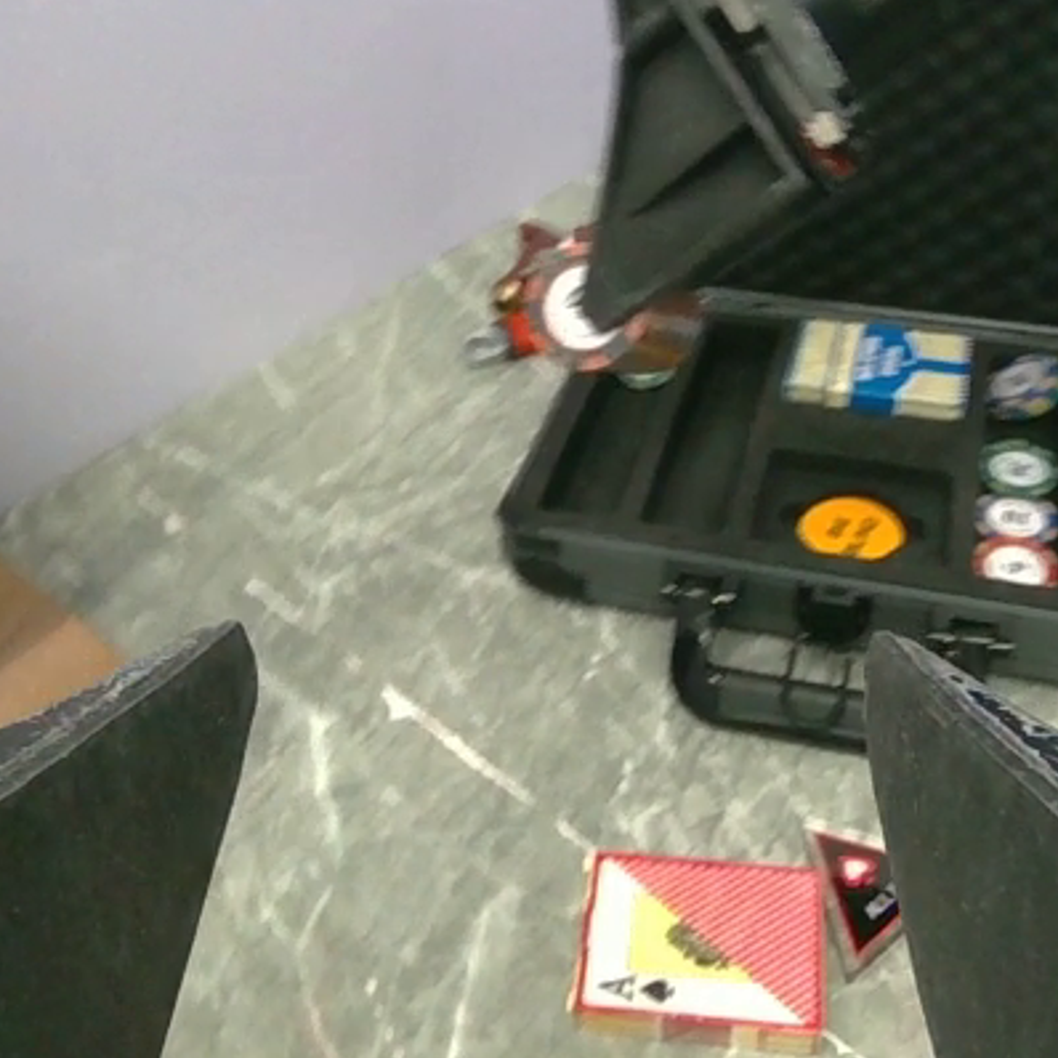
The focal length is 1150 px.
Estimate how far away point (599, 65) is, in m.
0.871
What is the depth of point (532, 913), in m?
0.467
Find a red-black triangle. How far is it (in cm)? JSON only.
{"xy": [857, 867], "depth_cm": 46.6}
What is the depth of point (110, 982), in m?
0.107
